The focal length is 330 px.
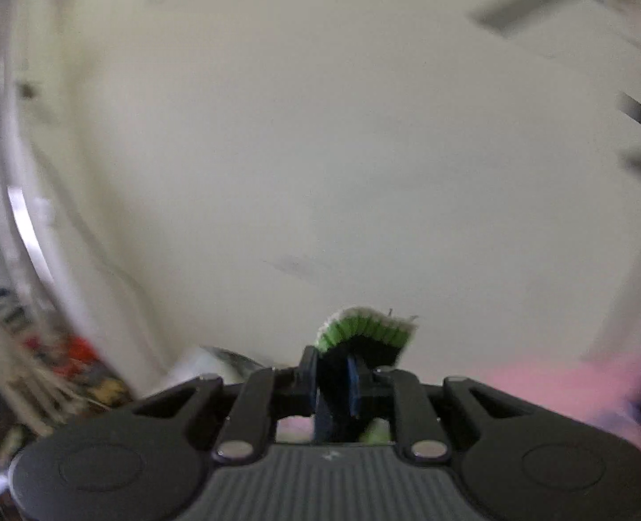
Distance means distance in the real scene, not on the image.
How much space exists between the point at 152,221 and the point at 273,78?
0.425 meters

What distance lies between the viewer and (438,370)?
1.435 ft

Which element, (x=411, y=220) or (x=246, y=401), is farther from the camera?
(x=411, y=220)

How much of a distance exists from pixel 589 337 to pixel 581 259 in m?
0.107

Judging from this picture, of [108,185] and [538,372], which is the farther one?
[108,185]

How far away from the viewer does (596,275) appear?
0.275 metres

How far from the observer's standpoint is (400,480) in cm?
4.6

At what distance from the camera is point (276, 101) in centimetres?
39.6

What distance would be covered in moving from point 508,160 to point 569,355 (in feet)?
0.830

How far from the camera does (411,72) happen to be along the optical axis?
0.302 m

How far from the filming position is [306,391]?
3.58 inches

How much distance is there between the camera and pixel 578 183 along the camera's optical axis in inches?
10.06

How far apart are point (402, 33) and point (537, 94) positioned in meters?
0.153

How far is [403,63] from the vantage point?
301 millimetres

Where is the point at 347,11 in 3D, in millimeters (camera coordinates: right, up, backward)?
(27, 286, -302)

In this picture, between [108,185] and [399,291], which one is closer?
[399,291]

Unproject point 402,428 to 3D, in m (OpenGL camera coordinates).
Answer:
(0.017, -0.035, -0.062)

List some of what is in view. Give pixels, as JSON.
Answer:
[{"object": "black sock", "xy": [359, 338]}]
